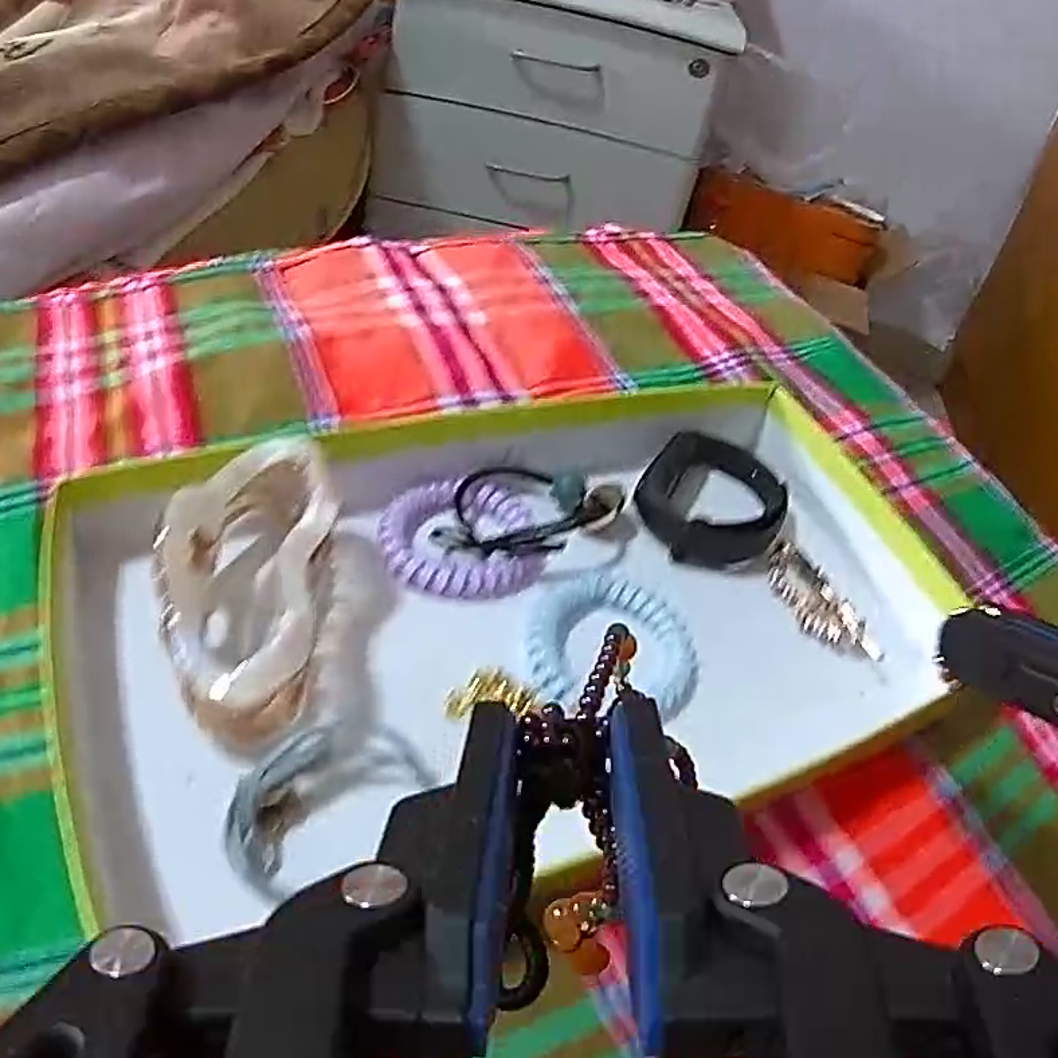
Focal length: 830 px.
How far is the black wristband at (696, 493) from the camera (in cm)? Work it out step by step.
True size ≈ 5.3 cm
Edge pixels: (652, 460), (768, 549)
Size in the image = √((768 - 652)² + (549 - 460)²) = 146 px
Depth = focal length · true size / size in the image = 830 · 5.3 / 146 = 30.1 cm
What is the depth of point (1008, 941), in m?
0.06
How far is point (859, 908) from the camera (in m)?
0.21
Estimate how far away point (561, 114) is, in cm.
86.4
